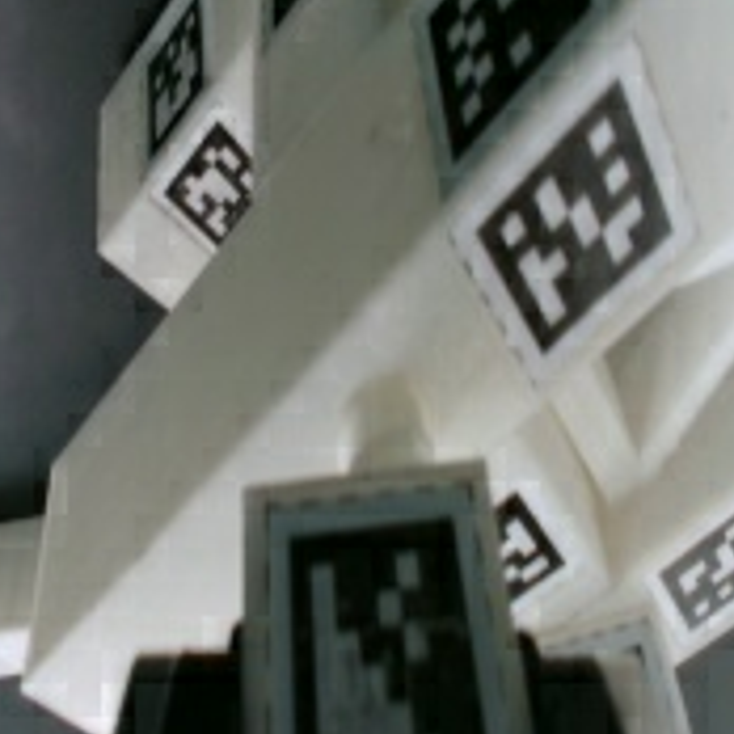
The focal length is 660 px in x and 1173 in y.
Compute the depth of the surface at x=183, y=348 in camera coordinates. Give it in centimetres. 12 centimetres
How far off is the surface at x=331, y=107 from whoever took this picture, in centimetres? 11 centimetres
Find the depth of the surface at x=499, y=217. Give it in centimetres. 9 centimetres
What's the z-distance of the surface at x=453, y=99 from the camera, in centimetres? 9 centimetres
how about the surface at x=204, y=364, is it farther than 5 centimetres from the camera Yep
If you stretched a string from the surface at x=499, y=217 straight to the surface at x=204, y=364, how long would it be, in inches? 2 inches
